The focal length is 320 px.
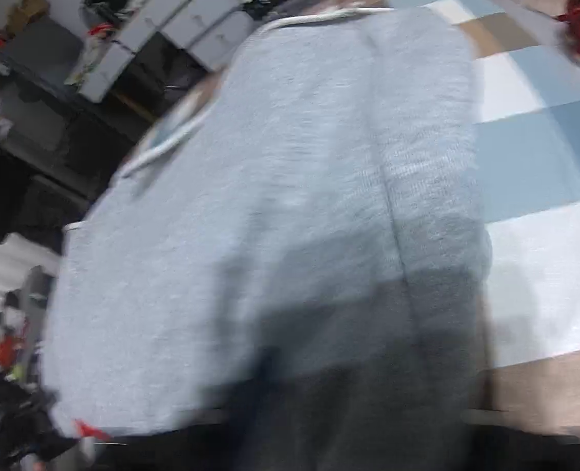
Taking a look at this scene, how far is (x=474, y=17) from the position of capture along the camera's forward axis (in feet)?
0.59

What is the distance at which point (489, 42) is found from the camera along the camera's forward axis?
15.8 cm

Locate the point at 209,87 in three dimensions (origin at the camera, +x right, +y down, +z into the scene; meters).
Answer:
(-0.131, -0.228, 0.443)

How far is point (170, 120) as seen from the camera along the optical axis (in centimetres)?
48.6

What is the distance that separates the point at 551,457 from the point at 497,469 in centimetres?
1.4

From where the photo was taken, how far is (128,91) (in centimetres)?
136.5

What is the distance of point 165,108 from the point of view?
4.716ft

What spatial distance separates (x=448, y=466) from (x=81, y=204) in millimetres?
2380

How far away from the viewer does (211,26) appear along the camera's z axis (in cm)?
101.2

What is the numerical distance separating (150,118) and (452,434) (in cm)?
174.6

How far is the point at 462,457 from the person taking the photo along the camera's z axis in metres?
0.06

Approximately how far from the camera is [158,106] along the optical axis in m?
1.43

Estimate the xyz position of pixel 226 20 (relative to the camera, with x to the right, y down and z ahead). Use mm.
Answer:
(-274, -818, 994)

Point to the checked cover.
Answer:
[568, 163]
